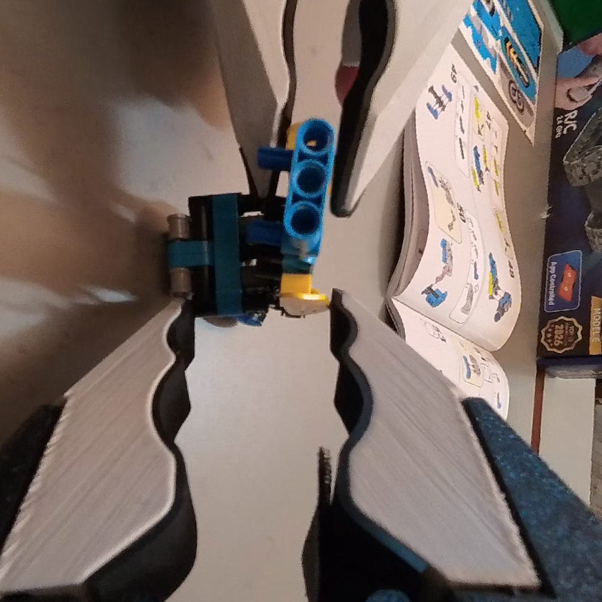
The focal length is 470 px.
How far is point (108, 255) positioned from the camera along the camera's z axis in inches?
5.76

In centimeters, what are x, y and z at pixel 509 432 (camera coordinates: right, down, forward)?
(3.7, 2.5, 8.6)

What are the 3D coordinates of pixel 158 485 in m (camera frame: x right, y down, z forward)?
(-0.023, 0.030, 0.071)

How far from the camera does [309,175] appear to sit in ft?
0.37

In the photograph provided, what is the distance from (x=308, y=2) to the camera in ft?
0.77

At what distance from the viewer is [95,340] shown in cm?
13.9

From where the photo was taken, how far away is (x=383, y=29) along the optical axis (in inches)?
4.70

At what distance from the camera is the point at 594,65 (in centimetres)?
48.2

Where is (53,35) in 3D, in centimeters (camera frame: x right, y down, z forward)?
(-7.4, -7.6, 14.3)

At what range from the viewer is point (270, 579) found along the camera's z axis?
177 mm

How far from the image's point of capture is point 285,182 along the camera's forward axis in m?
0.21

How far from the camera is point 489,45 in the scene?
1.283 ft
